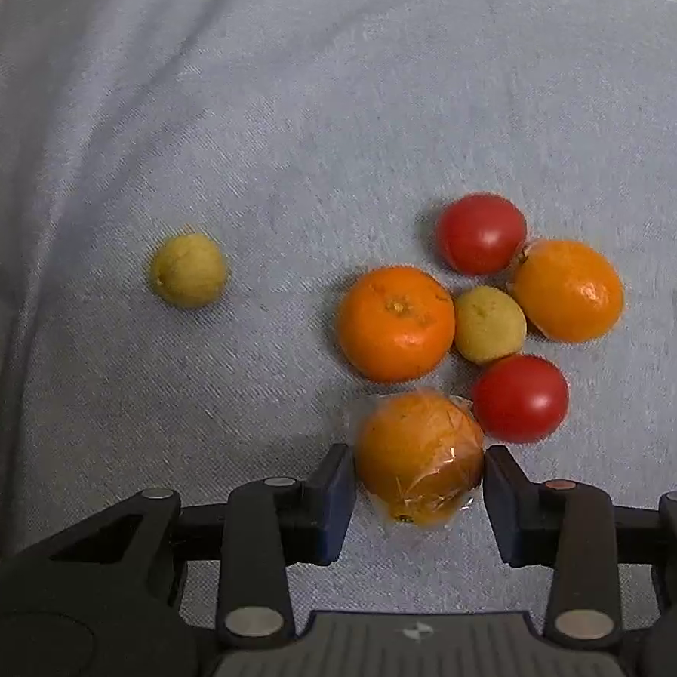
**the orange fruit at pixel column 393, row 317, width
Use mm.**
38

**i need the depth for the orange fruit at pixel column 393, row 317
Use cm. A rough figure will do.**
18

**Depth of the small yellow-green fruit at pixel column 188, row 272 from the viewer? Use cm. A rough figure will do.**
18

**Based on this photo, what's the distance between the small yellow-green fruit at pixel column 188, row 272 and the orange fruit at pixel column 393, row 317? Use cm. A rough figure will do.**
7

